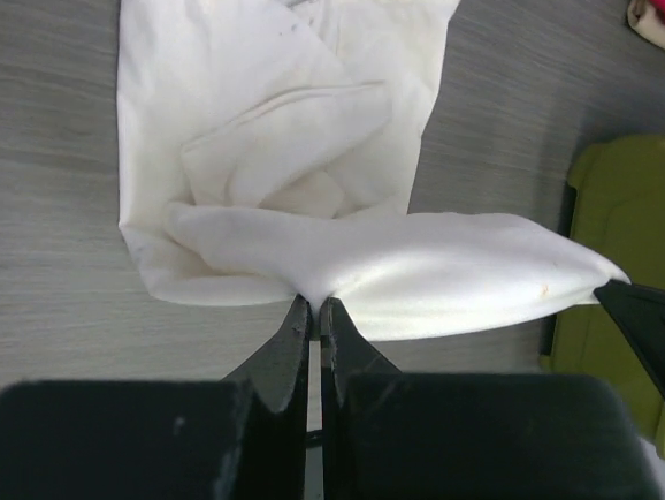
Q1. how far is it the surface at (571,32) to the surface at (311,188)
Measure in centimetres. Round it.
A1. 35 centimetres.

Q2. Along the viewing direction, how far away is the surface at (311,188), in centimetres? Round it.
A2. 36 centimetres.

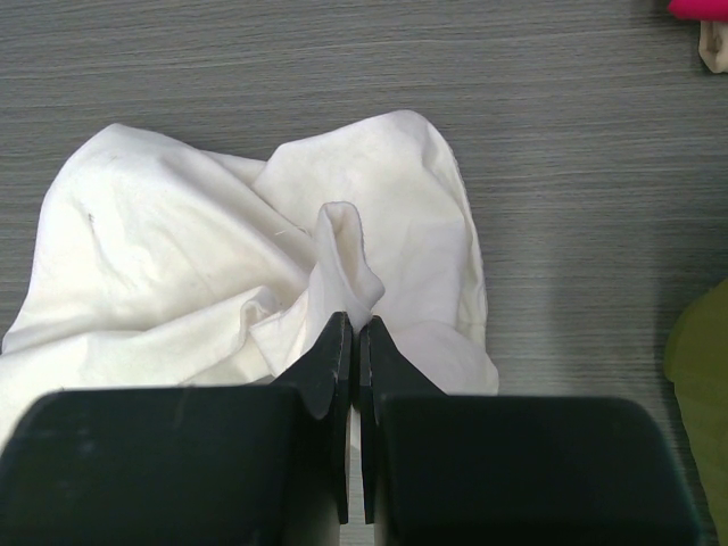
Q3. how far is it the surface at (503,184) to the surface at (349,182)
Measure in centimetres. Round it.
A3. 10 centimetres.

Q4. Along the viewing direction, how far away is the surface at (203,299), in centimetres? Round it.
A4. 28 centimetres.

